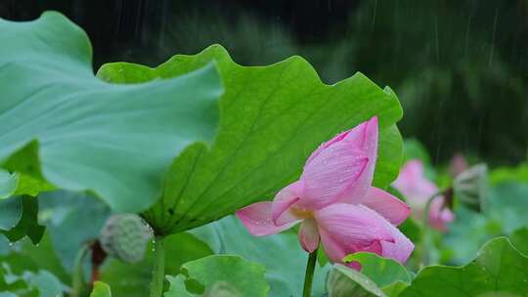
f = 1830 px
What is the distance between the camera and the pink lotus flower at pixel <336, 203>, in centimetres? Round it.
204
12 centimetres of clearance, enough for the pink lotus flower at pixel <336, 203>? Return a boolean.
False
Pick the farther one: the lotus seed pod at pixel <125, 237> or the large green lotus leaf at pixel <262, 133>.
lotus seed pod
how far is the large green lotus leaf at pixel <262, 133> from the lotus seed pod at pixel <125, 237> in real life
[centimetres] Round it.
84
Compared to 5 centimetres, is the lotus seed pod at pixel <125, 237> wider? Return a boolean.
True
